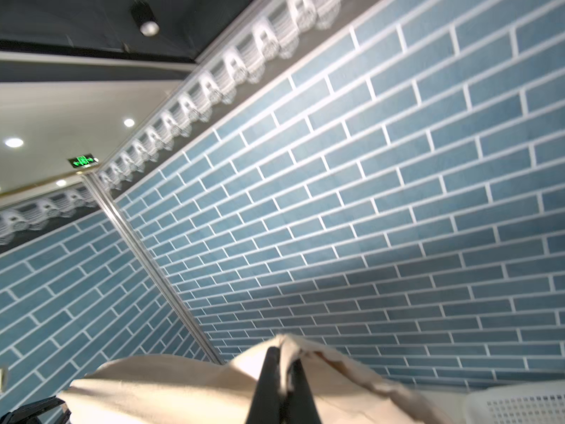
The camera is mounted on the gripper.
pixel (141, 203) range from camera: 80.1 centimeters
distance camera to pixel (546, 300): 46.4 centimeters
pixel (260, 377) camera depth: 7.4 centimeters
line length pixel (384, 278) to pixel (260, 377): 58.1 centimeters
